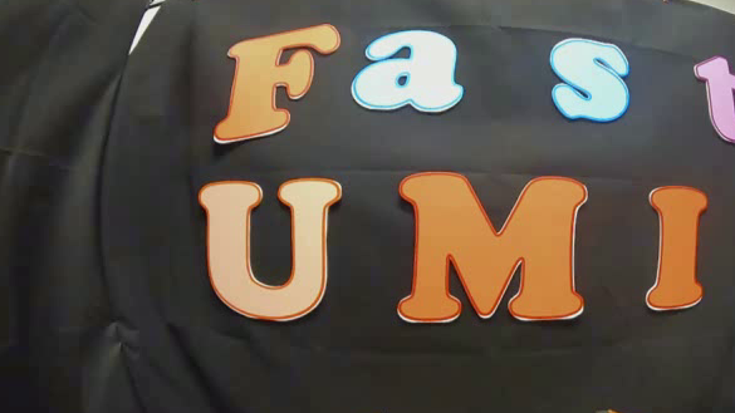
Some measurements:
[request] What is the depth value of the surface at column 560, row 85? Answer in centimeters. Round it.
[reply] 75 cm.
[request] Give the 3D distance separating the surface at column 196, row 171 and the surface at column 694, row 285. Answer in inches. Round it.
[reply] 44 in.
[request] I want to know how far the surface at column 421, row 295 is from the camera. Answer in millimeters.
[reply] 713 mm.
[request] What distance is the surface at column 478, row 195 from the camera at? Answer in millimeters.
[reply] 724 mm.
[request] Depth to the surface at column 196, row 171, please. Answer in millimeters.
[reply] 833 mm.
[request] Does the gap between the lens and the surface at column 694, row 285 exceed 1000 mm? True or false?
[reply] False.
